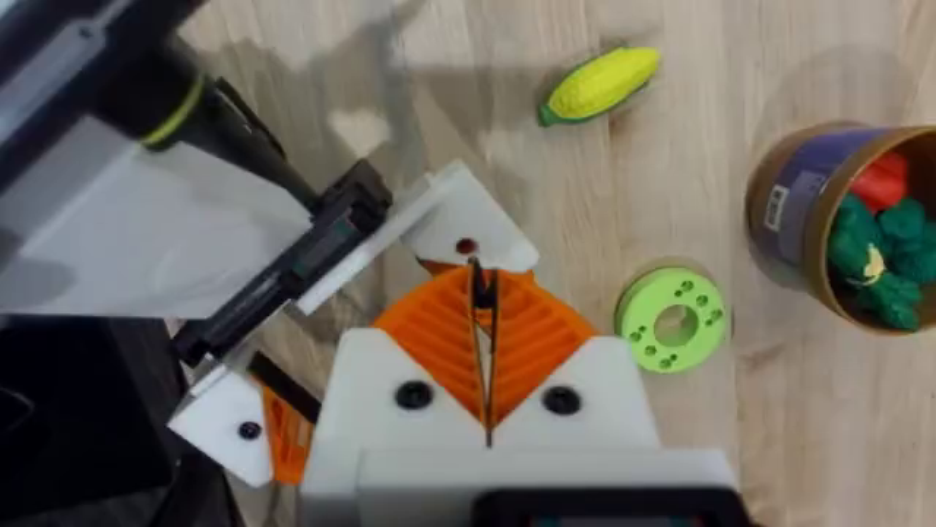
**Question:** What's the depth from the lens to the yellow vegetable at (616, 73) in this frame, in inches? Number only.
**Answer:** 14.2

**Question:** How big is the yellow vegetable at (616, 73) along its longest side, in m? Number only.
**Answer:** 0.090

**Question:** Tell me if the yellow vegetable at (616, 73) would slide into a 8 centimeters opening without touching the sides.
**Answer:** Yes

